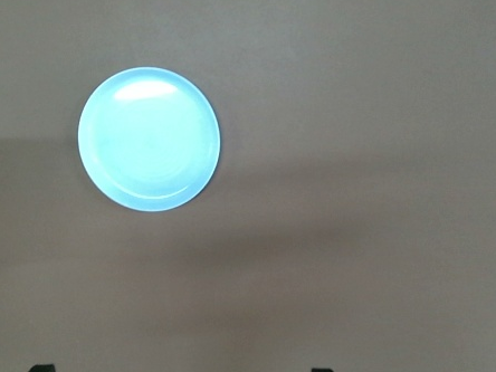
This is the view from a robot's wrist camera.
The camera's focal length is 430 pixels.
Does the plate located at (150,136) surpass 10 inches in width? True or false?
Answer:
False.
From the camera, how far is the plate located at (150,136) (inches)?
Answer:
22.7 inches.
